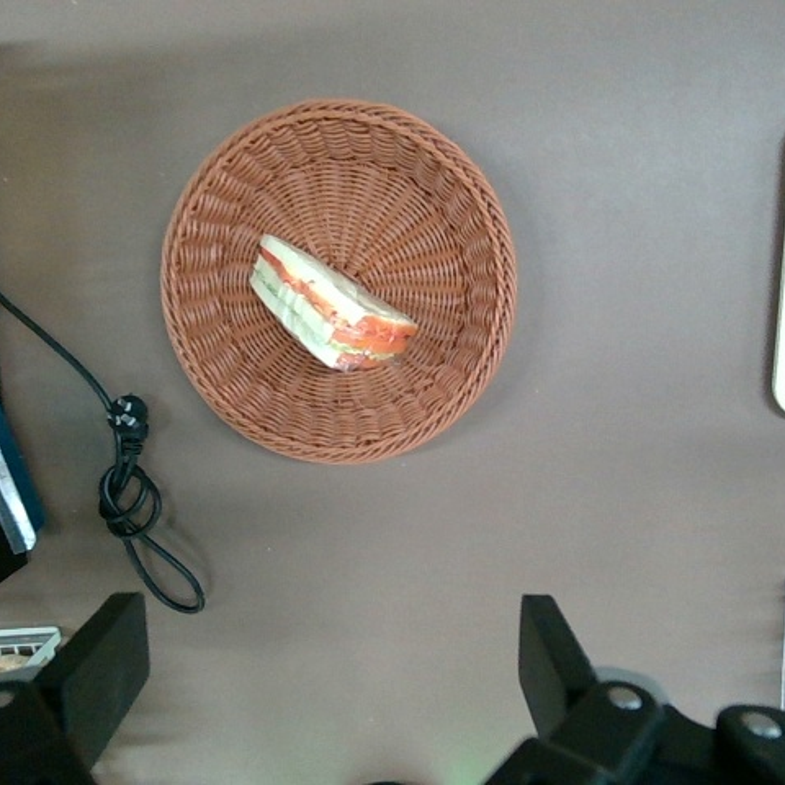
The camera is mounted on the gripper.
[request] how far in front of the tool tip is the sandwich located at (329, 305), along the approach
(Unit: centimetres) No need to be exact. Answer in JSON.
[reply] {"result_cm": 32}
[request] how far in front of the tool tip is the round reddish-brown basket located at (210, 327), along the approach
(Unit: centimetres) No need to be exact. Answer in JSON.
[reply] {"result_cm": 41}
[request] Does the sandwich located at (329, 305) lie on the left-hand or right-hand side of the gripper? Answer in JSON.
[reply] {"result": "left"}
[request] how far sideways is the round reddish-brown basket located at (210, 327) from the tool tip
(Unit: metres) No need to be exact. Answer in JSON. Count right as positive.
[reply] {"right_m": -0.14}
